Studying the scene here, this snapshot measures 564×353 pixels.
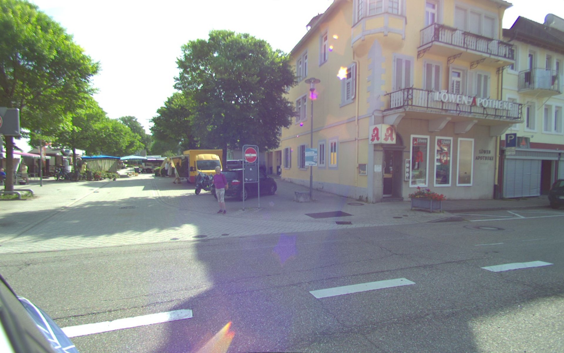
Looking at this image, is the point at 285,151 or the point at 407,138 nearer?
the point at 407,138

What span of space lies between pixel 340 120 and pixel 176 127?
19.8m

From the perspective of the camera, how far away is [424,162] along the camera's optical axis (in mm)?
14801

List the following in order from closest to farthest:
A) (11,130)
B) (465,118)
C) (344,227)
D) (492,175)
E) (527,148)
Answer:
1. (344,227)
2. (11,130)
3. (465,118)
4. (492,175)
5. (527,148)

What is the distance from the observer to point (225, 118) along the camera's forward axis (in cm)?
1791

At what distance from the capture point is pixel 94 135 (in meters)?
28.1

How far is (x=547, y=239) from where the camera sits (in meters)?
7.18

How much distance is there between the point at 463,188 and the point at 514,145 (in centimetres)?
345

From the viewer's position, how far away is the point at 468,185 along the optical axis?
15.8 meters

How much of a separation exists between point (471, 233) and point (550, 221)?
17.0ft

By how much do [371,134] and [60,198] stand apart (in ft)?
57.5

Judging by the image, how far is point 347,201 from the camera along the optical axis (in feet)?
48.7

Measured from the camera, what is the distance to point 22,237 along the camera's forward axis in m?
7.93

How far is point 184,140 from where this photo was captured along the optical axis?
118 ft

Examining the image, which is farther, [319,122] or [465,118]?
[319,122]

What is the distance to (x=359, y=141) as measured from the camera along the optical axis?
1437cm

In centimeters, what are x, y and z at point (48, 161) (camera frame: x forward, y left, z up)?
(3172, 2480, 150)

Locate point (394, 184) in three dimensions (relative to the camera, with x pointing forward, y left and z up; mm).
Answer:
(17572, -7023, -539)

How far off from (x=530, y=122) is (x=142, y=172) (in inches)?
1810

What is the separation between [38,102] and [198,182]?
26.8 feet

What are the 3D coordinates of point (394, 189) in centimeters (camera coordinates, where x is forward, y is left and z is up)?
(1437, -574, -67)

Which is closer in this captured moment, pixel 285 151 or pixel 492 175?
pixel 492 175

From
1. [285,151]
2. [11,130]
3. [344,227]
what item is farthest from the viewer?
[285,151]
